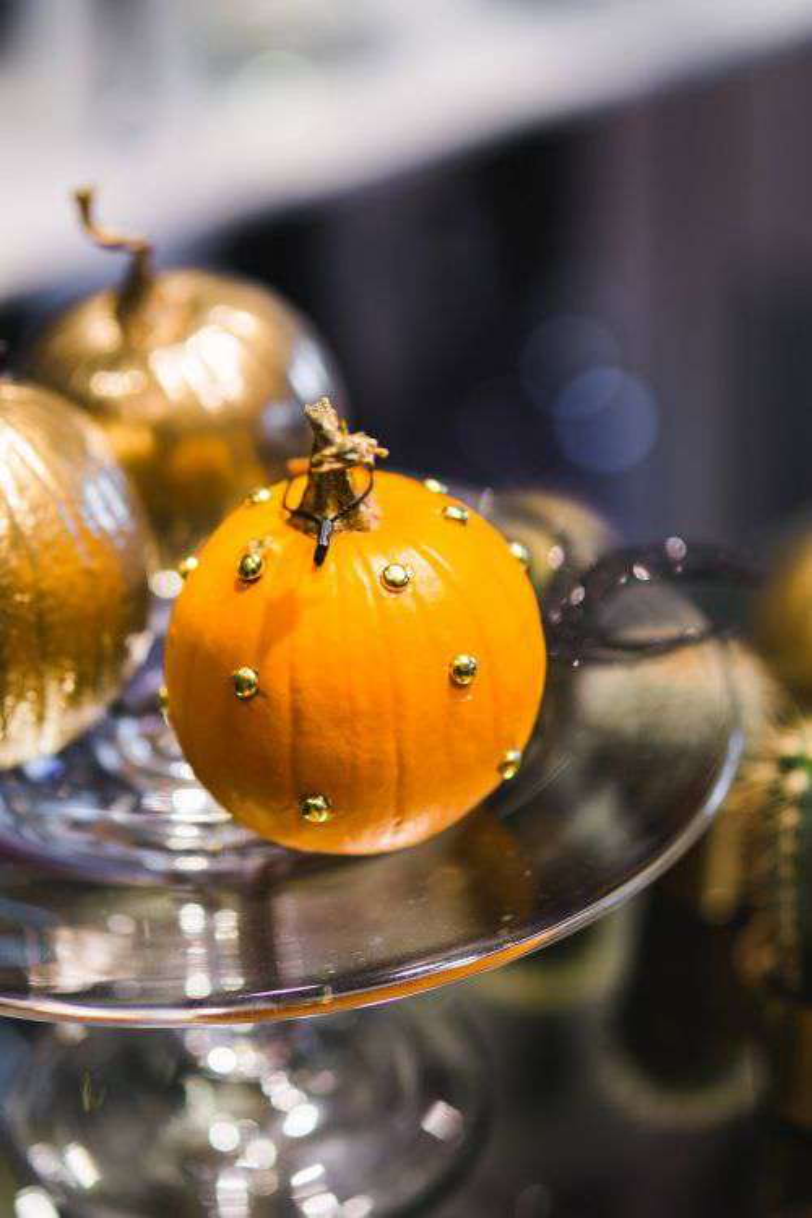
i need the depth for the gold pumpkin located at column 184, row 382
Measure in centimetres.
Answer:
54.5
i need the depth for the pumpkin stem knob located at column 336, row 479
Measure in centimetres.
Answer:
44.0
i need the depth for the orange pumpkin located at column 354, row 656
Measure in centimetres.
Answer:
43.9
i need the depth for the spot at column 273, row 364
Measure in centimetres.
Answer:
56.4
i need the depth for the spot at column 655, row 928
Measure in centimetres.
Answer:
56.3
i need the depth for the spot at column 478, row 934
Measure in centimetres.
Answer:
44.0
